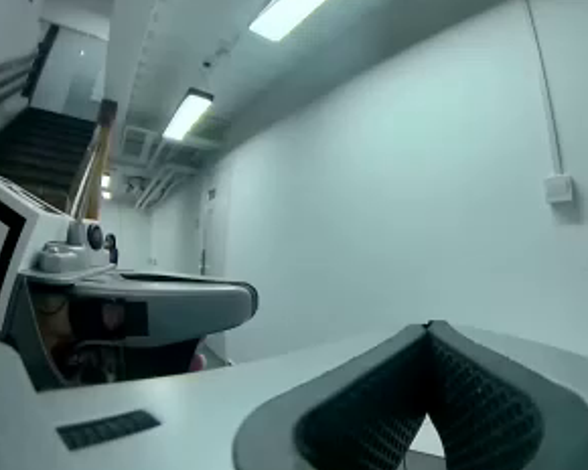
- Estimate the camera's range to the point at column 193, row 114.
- Around 242.2cm.
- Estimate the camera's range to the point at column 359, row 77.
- Around 156.2cm.
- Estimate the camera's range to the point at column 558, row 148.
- Around 68.5cm.
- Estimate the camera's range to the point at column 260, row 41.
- Around 194.9cm.
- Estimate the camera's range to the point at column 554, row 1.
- Around 62.5cm.
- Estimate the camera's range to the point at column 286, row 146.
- Around 218.9cm.
